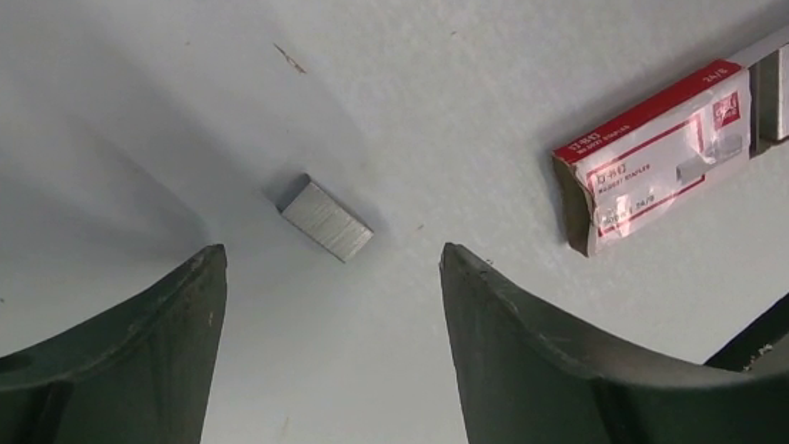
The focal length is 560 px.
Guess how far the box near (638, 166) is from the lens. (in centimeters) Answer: 18.3 cm from the camera.
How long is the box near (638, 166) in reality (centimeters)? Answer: About 7.3 cm, I think.
